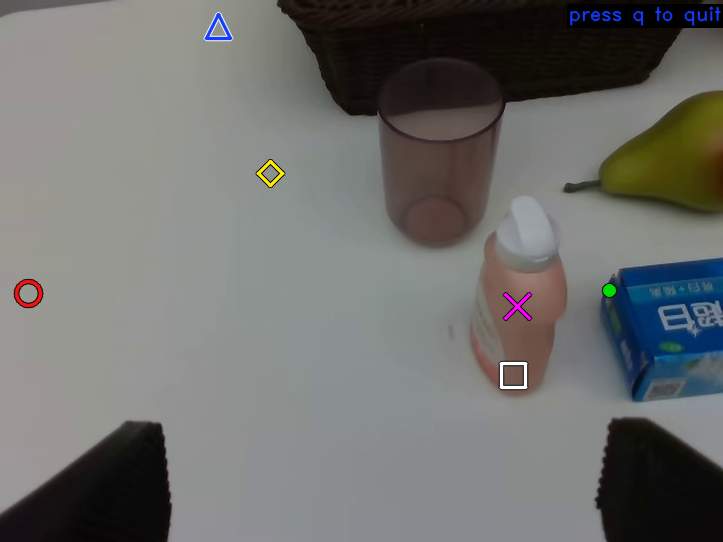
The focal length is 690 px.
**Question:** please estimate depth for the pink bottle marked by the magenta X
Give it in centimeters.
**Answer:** 25.6 centimeters

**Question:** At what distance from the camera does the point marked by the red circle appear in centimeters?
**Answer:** 35.2 centimeters

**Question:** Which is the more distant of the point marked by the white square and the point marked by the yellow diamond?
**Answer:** the point marked by the yellow diamond

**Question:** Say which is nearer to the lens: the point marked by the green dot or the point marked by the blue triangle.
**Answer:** the point marked by the green dot

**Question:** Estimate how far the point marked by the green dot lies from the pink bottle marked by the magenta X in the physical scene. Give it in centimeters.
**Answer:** 7.9 centimeters

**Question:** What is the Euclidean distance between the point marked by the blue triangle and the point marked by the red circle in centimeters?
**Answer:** 22.7 centimeters

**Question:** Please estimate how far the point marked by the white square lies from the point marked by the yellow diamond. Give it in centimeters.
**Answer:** 18.3 centimeters

